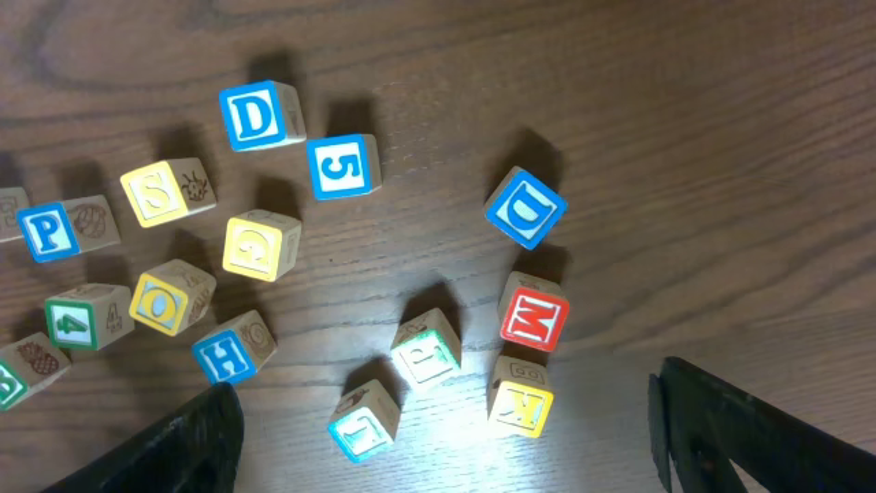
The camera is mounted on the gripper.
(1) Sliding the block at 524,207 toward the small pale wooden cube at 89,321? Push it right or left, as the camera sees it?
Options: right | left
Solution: left
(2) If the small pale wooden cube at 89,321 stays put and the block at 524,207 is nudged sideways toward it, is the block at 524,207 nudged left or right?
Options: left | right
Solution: left
